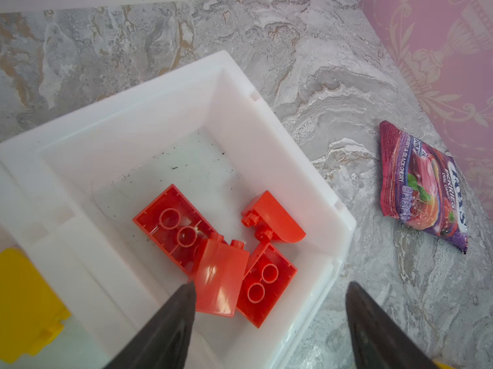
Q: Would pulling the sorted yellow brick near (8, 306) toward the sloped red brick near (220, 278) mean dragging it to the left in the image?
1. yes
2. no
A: 2.
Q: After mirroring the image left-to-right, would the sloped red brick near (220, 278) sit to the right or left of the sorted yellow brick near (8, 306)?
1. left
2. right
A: 1.
